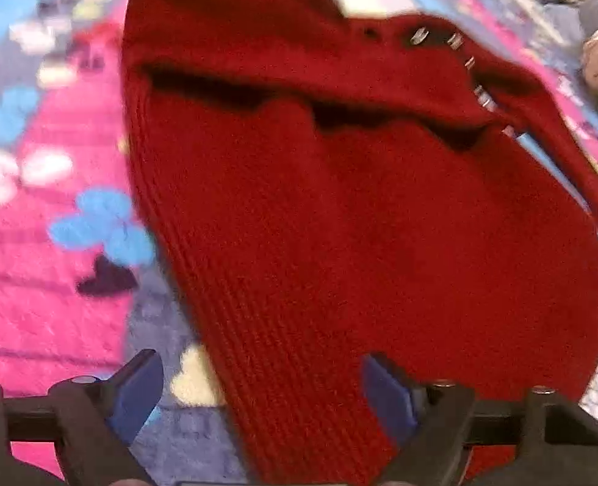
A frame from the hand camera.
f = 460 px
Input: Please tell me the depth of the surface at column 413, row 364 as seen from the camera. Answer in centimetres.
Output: The depth is 27.6 cm.
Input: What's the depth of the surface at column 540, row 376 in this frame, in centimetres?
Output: Close to 29.5 cm.
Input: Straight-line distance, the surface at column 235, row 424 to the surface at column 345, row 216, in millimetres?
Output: Estimated: 172 mm.
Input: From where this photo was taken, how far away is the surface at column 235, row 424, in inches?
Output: That's 8.8 in.
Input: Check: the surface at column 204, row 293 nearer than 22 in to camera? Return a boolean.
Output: True
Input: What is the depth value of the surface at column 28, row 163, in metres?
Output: Depth: 0.292 m.
